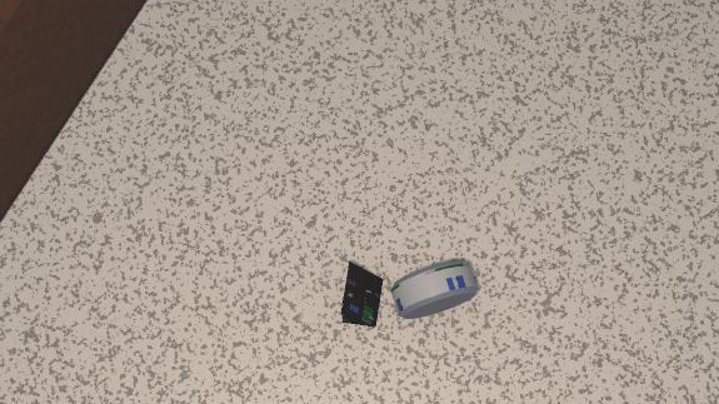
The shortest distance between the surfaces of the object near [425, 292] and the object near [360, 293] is 24 mm.
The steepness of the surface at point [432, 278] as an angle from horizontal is 4°.
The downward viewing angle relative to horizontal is 74°.
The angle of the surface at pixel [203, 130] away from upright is 90°.
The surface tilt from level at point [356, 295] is 61°.
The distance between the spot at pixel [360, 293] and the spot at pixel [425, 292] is 81 mm.
